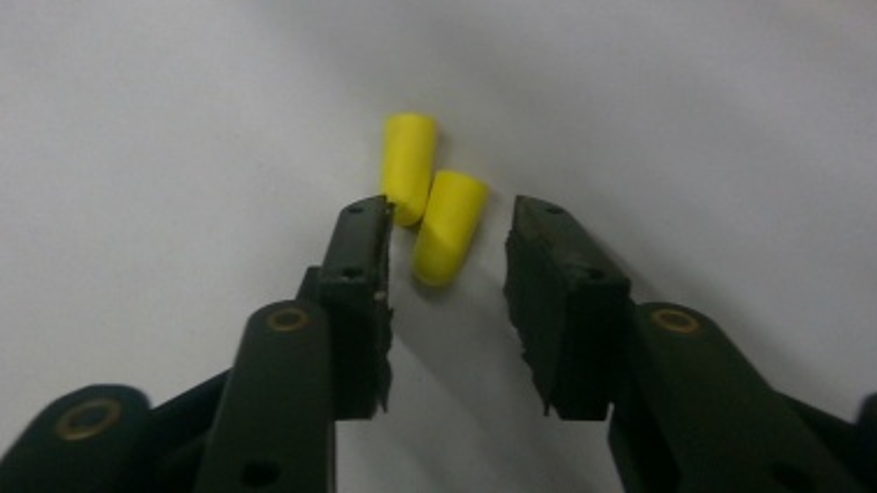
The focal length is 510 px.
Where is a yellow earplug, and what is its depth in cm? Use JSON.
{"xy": [459, 194], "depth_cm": 10.7}
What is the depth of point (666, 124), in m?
0.120
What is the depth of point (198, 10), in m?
0.134
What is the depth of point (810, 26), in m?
0.124
